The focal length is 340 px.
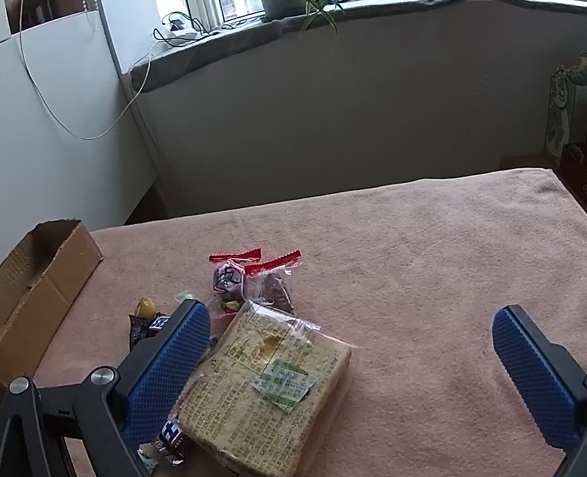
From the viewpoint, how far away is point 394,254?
0.314 m

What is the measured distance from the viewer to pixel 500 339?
95 mm

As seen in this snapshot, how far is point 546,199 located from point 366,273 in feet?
0.724

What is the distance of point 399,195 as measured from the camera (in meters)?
0.378

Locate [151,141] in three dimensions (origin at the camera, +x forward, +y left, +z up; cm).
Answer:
(88.2, 41.0, 26.1)

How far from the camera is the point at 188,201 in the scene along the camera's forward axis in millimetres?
1000

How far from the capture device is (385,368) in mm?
231

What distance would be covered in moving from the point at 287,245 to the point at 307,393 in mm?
187

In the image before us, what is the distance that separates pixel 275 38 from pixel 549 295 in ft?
2.338

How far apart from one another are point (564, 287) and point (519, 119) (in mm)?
699

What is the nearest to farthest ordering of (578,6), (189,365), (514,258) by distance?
(189,365)
(514,258)
(578,6)

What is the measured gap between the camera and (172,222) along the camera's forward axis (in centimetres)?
46.7

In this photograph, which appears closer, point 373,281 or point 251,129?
point 373,281

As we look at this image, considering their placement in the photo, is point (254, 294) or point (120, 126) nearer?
point (254, 294)

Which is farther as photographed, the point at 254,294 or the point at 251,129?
the point at 251,129

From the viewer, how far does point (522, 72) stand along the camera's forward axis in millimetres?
622

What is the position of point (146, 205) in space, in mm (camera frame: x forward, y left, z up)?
(968, 447, 91)

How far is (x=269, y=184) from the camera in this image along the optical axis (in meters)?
0.913

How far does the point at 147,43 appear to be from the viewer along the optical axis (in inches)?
33.70

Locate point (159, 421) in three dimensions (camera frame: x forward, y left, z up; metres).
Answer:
(0.080, 0.038, -0.050)

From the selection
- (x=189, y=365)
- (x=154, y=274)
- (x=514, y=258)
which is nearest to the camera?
(x=189, y=365)

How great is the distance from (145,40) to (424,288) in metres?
1.028

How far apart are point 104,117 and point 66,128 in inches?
5.49
